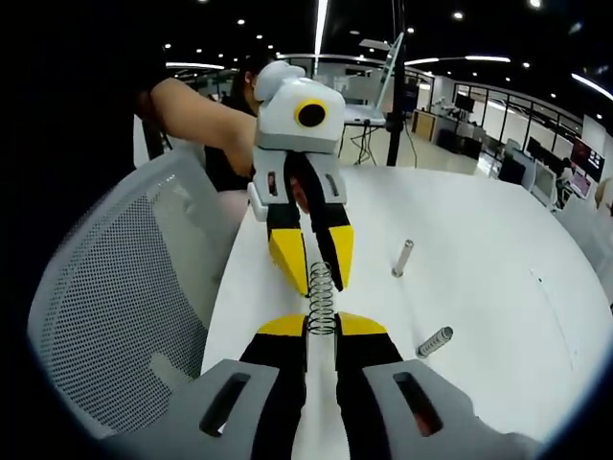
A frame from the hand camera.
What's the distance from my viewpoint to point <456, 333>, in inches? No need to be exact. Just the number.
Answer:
7
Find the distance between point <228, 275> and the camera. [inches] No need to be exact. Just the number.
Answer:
10
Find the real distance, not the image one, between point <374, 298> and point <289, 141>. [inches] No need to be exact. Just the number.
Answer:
8
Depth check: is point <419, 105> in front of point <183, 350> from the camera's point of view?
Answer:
No
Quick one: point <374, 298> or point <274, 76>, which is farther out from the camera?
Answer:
point <374, 298>
